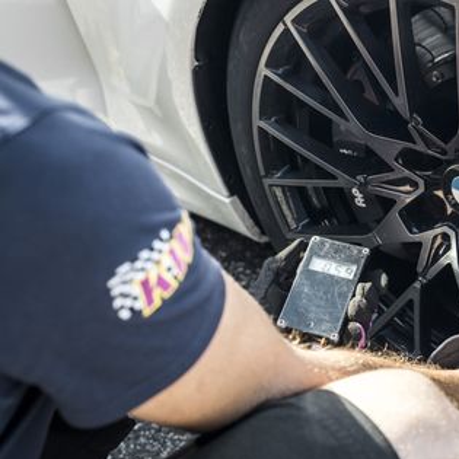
Operator: Find the true width of the black electronic device.
Options: 23 centimetres | 10 centimetres | 7 centimetres | 15 centimetres
Robot: 7 centimetres
Operator: Estimate the actual length of the black electronic device.
Options: 22 centimetres | 12 centimetres
Robot: 12 centimetres
Operator: How far away does the black electronic device sit from the point where this was shot?
Options: 84 centimetres | 181 centimetres
Robot: 181 centimetres
